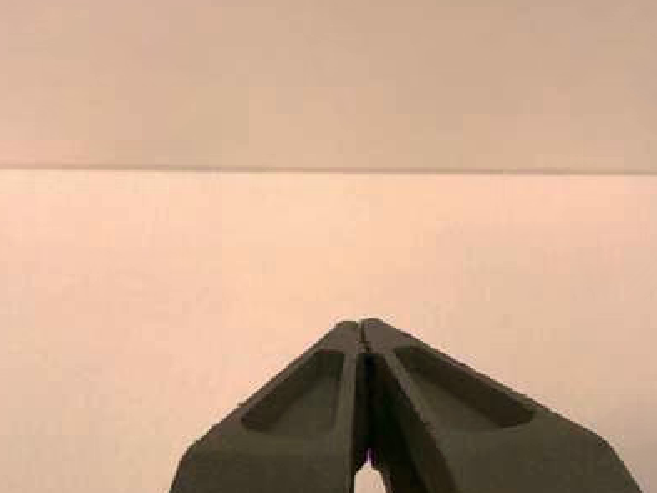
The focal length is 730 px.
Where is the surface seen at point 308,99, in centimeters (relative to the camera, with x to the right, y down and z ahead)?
(-1.8, -13.1, 64.1)

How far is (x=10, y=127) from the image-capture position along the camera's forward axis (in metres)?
0.630

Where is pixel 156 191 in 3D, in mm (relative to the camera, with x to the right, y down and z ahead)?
(-158, -51, 662)

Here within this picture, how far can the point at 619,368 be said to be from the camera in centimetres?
58.6

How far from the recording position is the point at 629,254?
67.2 cm

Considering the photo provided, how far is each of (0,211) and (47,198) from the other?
0.134 ft

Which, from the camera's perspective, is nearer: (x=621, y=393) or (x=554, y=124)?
(x=621, y=393)

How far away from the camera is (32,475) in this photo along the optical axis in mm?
477

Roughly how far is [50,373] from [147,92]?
248 millimetres

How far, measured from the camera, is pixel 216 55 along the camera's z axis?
1.969ft

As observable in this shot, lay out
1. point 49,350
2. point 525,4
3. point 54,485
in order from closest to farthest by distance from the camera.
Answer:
point 54,485 → point 49,350 → point 525,4

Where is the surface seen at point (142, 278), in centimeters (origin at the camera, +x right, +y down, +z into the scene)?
(-15.3, 2.6, 59.4)

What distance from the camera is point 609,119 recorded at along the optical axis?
693mm

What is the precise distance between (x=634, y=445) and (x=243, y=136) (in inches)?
16.17

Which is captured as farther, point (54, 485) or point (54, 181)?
point (54, 181)

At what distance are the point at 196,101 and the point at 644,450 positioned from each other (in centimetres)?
45.4

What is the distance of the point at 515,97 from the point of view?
2.176 feet

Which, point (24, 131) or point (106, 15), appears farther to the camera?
point (24, 131)

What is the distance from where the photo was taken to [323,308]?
1.951 ft

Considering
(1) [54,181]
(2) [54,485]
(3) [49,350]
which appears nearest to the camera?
(2) [54,485]

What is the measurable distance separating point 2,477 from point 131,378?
106 millimetres

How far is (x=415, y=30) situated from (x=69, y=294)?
0.357 m

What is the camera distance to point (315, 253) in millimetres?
633
